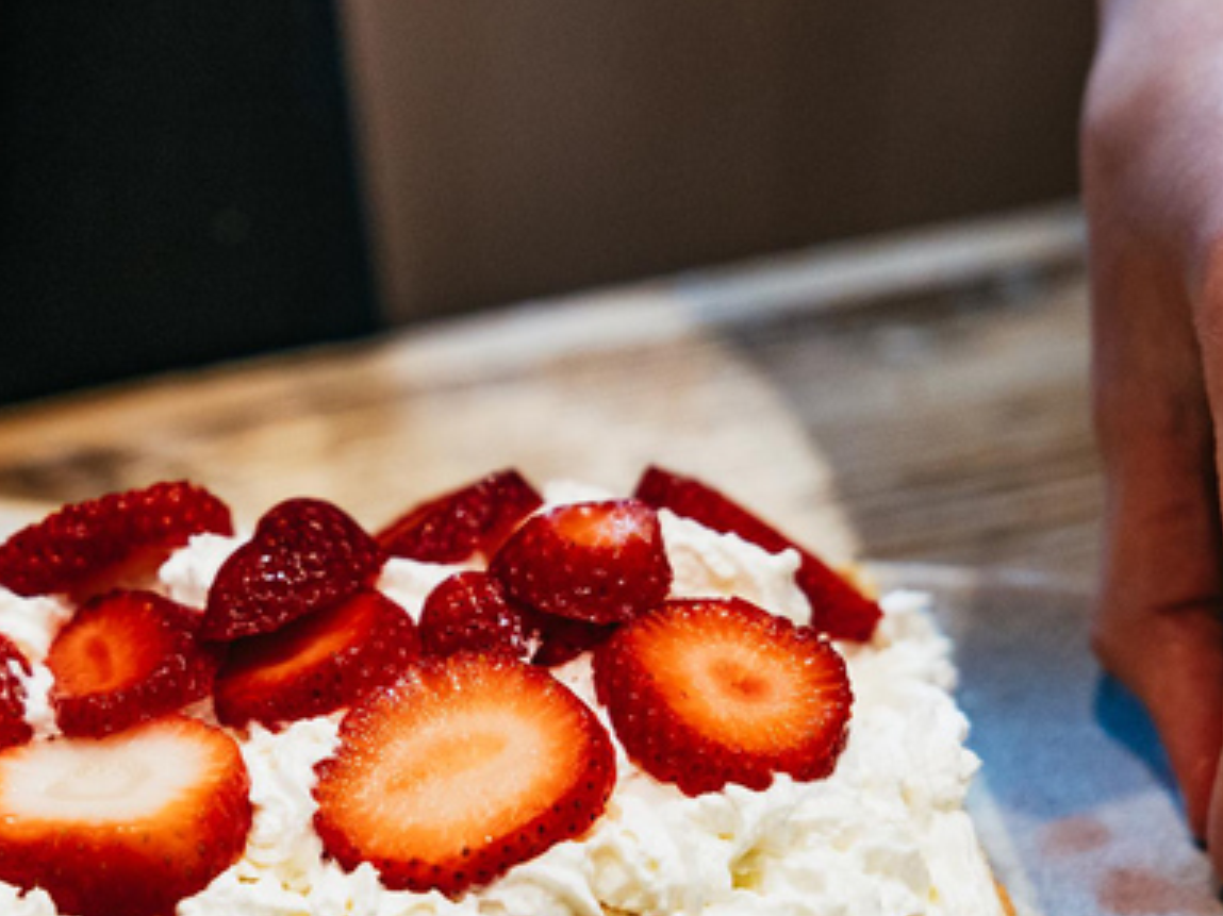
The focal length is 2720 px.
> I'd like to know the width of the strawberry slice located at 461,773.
Looks like 0.039 m.
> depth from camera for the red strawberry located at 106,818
Close to 0.350 m.
